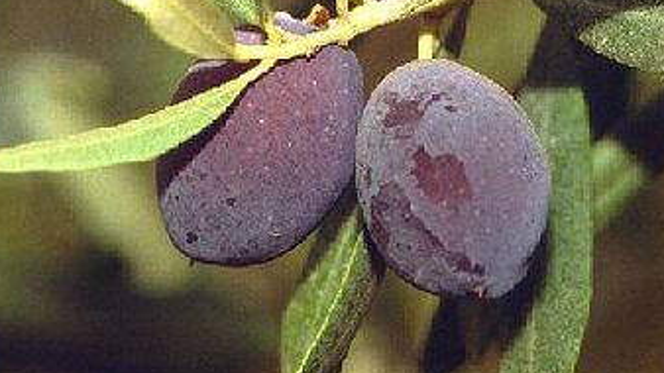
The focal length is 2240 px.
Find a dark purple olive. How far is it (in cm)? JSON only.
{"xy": [264, 156], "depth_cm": 19.2}
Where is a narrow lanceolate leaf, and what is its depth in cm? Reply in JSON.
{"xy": [560, 273], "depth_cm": 22.3}
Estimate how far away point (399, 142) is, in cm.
18.9
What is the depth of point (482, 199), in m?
0.188
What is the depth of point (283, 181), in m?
0.191
